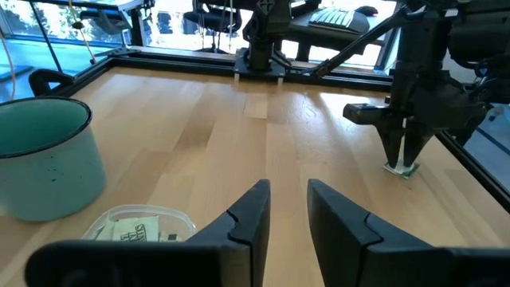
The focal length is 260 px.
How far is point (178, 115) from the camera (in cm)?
47.1
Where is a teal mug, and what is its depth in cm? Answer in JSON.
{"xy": [52, 171], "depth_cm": 24.1}
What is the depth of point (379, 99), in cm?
61.1
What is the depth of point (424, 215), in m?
0.32
